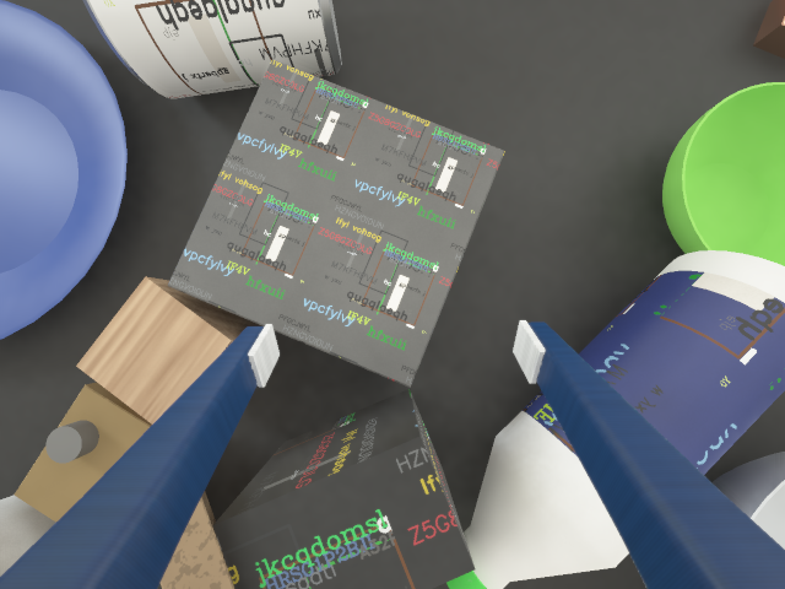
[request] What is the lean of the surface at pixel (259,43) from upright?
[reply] approximately 18°
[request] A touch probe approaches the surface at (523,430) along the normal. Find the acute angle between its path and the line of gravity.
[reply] approximately 82°
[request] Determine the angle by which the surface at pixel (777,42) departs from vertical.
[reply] approximately 0°
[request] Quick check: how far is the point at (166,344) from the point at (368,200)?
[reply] approximately 11.5 cm
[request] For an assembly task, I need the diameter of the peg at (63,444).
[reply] approximately 1.8 cm
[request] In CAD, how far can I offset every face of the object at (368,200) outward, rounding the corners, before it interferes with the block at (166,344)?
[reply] approximately 0.4 cm
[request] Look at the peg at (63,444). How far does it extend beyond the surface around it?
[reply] approximately 0.9 cm
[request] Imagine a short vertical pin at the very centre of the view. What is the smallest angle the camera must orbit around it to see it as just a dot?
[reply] approximately 4°
